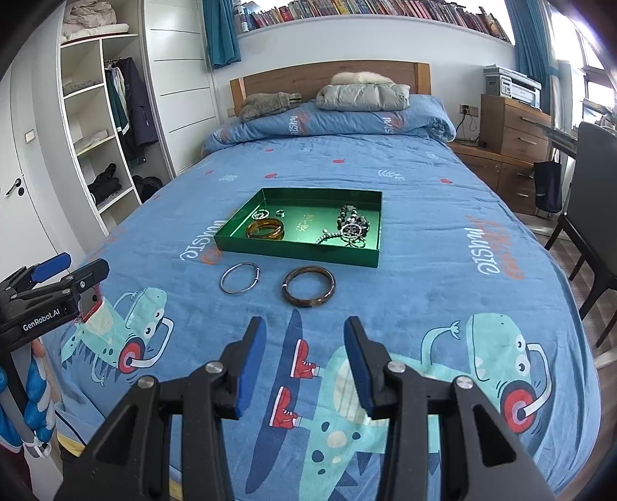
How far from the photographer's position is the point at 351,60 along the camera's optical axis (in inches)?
48.85

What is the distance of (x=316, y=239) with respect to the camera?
1.431 feet

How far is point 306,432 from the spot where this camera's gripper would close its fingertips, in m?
0.155

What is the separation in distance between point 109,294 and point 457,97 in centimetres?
223.9

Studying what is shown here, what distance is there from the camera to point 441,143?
1.067 metres

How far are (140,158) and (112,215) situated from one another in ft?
1.694

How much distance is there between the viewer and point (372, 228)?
1.459 ft

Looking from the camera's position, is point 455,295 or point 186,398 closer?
point 186,398

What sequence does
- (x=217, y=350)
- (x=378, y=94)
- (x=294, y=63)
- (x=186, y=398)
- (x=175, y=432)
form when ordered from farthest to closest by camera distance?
(x=294, y=63) → (x=378, y=94) → (x=217, y=350) → (x=175, y=432) → (x=186, y=398)

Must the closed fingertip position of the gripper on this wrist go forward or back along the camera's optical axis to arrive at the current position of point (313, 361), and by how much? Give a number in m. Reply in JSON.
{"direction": "forward", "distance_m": 0.129}

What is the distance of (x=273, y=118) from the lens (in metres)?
1.258

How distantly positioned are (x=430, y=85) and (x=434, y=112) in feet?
1.491

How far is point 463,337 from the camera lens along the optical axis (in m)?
0.239

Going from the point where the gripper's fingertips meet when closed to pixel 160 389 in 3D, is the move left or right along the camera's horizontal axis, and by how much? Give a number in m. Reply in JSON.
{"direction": "left", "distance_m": 0.054}

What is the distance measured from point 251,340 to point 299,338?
19.5cm

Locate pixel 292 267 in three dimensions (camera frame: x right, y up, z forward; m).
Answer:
(-0.021, -0.013, 0.381)

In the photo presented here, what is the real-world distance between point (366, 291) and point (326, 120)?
3.940ft

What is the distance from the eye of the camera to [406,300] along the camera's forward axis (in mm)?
304

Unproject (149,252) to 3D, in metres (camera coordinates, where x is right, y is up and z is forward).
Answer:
(-0.386, 0.018, 0.497)

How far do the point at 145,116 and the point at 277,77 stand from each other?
3.381 feet

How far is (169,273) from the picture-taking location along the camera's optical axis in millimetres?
420

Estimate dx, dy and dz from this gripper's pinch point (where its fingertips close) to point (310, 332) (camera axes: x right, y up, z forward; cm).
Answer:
(0.5, -5.5, 15.9)

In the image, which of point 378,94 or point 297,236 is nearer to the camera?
point 297,236

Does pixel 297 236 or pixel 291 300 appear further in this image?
pixel 297 236

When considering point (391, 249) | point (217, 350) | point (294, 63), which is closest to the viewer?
point (217, 350)

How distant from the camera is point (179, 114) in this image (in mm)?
1331

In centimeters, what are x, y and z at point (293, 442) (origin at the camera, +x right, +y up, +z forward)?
(-1.2, -18.6, 18.8)
